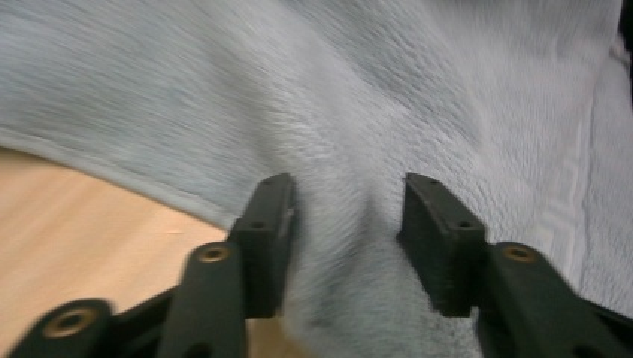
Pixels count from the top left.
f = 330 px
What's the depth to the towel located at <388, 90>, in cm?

16.1 cm

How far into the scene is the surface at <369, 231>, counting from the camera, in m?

0.108 m

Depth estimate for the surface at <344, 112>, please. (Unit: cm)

13.6 cm

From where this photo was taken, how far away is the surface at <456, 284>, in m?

0.074 m

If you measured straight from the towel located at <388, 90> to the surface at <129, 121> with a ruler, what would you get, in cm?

11.5 cm

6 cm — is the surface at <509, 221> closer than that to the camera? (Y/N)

N

